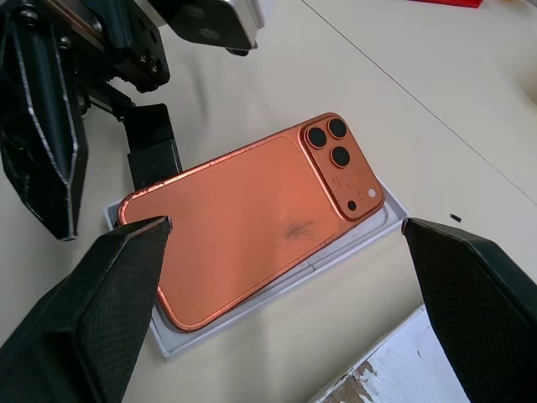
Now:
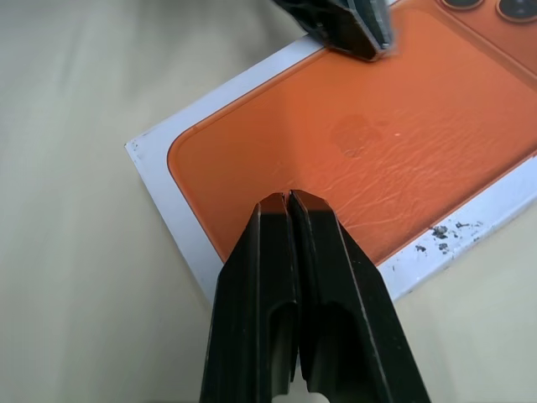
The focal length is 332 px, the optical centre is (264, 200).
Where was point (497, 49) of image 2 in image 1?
[342, 199]
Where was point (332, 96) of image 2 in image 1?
[248, 208]
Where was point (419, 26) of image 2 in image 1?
[305, 175]
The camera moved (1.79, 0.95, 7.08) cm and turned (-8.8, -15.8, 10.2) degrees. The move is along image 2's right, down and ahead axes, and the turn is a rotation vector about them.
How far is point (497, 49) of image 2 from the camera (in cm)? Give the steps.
Same point in image 1: (342, 199)
Lens distortion: small
Corrected for the turn = (342, 199) rotated by (8.8, 15.8, -10.2) degrees = (444, 120)
Disparity in y = 120 - 49 = 71 px
Pixels from centre = 120 - 200 = -80 px
Depth = (focal length * move down - pixels from centre * move ahead) / disparity = (332 * 0.95 - (-80) * 7.08) / 71 = (315.4 - (-566.4)) / 71 = 881.8 / 71 = 12.4 cm
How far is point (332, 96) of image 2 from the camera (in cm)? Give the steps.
Same point in image 1: (248, 208)
Lens distortion: small
Corrected for the turn = (248, 208) rotated by (8.8, 15.8, -10.2) degrees = (338, 151)
Disparity in y = 151 - 96 = 55 px
Pixels from centre = 151 - 200 = -49 px
Depth = (focal length * move down - pixels from centre * move ahead) / disparity = (332 * 0.95 - (-49) * 7.08) / 55 = (315.4 - (-346.92)) / 55 = 662.32 / 55 = 12.0 cm
